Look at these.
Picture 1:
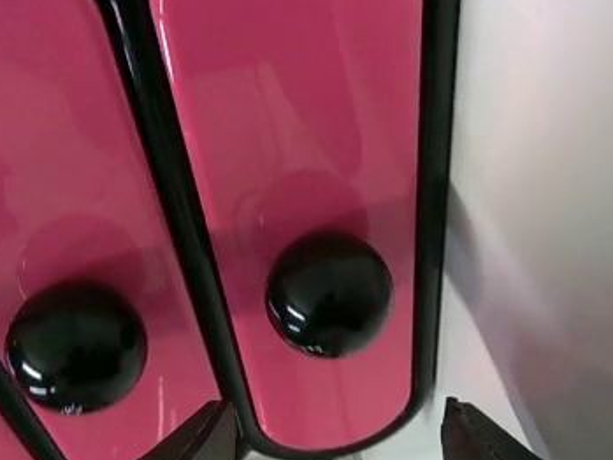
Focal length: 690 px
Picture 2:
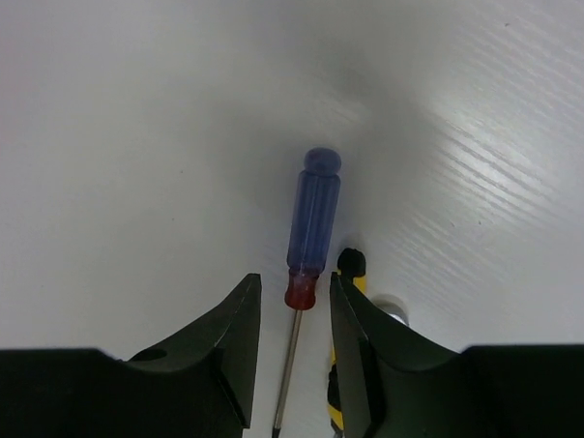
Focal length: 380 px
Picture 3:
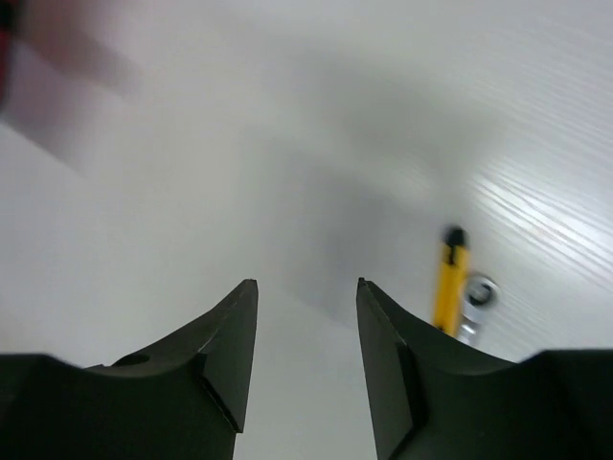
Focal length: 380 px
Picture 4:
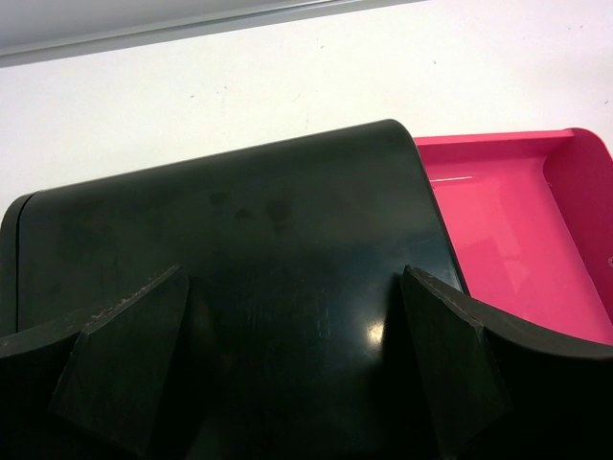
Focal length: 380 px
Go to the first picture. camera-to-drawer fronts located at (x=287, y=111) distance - 15 cm
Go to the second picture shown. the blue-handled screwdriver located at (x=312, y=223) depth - 14 cm
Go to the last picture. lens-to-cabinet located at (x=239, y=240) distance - 16 cm
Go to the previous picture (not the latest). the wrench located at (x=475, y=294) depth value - 23 cm
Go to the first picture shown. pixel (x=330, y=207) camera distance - 16 cm
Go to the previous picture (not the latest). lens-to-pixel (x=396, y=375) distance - 8 cm
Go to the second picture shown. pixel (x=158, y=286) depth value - 20 cm
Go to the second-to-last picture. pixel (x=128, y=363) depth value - 7 cm
